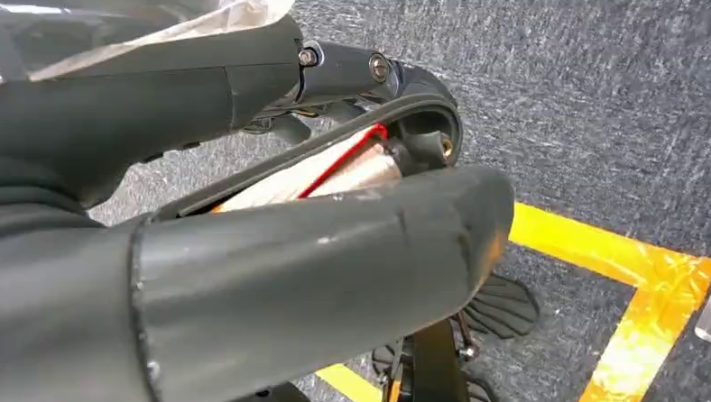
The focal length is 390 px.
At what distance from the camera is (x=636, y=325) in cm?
44.9

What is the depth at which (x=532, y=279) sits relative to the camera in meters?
0.507

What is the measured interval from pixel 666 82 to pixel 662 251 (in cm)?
18.9

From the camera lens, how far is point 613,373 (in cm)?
46.3

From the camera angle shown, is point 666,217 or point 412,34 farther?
point 412,34

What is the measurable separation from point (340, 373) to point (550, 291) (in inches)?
15.72

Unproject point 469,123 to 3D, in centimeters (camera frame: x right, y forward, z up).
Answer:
(15.8, 53.9, 10.8)

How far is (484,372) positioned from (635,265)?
0.246 metres

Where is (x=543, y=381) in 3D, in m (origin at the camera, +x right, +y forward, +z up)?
(0.251, 0.507, -0.241)

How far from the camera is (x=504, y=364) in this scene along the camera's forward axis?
532 mm

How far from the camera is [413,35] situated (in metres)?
0.573

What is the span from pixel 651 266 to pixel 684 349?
9.7 cm

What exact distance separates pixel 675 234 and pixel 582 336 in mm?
161

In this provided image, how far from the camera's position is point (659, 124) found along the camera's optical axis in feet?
1.401

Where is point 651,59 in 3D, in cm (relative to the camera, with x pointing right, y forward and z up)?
(33.0, 42.7, 15.7)

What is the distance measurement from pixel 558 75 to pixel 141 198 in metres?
0.972

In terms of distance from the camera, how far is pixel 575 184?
475mm

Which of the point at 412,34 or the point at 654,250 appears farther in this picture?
the point at 412,34

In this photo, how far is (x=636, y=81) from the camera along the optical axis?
43.6 cm

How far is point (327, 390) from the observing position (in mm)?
718
